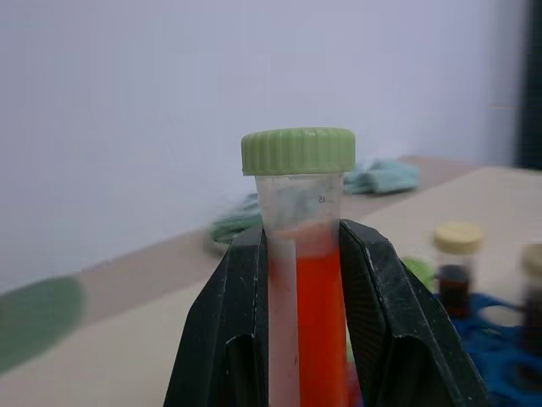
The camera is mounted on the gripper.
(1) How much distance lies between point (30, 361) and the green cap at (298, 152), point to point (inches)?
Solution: It comes to 17.3 in.
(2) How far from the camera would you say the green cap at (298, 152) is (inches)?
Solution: Approximately 3.3 in.
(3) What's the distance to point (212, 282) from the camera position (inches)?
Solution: Roughly 2.8 in from the viewpoint.
